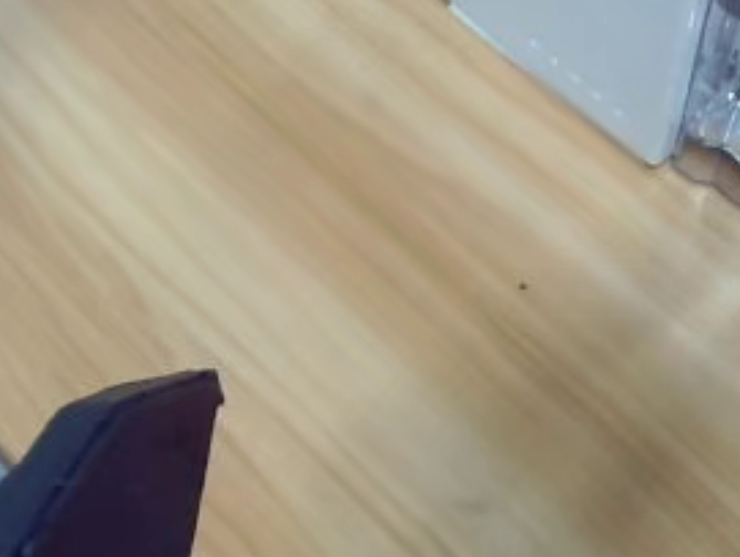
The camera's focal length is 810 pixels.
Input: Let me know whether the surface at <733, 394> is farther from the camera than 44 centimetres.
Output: no
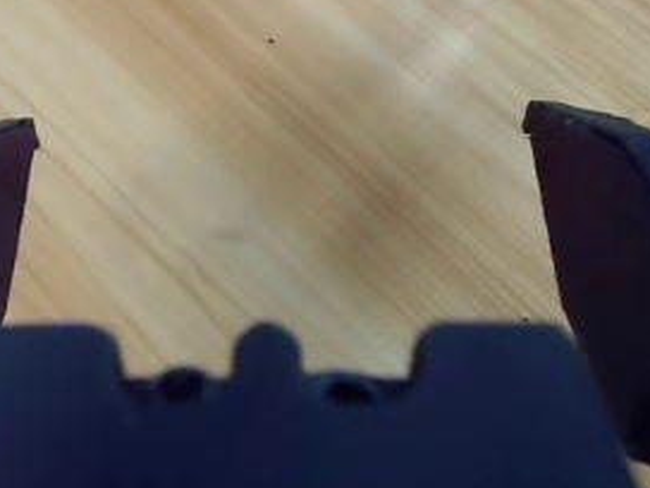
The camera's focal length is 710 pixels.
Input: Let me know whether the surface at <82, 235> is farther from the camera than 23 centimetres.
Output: yes
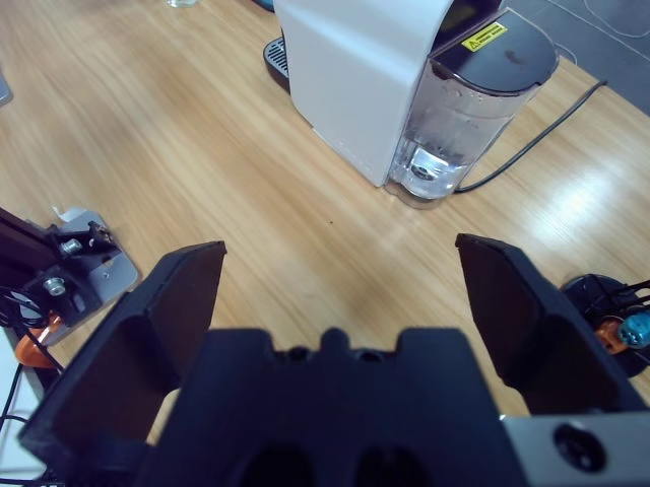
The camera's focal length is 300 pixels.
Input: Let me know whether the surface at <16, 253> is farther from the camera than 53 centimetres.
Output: no
